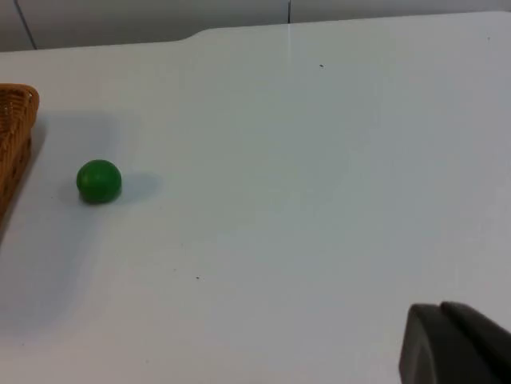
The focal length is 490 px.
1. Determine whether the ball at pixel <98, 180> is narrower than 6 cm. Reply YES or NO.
YES
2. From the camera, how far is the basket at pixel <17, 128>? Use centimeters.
49.1 cm
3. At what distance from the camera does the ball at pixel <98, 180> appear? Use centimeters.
49.4 cm
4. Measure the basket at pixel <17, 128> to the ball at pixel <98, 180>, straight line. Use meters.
0.095 m
